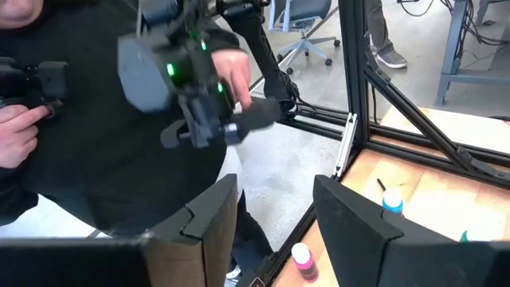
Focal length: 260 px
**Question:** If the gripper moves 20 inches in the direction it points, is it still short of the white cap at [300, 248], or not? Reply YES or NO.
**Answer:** NO

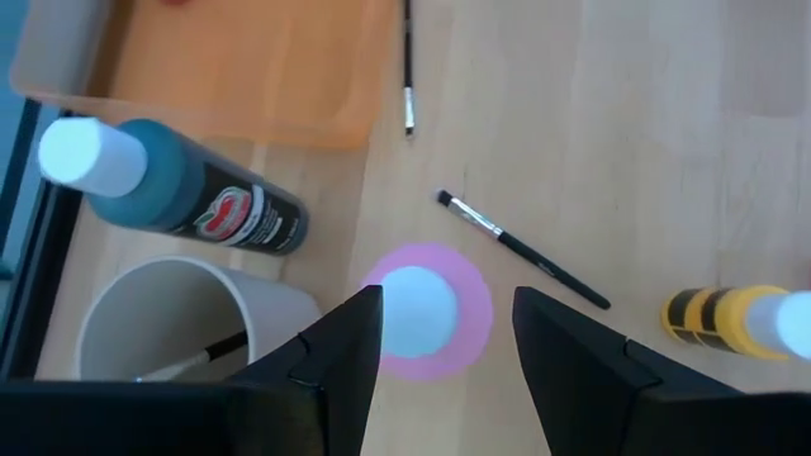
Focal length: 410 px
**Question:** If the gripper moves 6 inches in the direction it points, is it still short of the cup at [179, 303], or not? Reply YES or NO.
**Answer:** NO

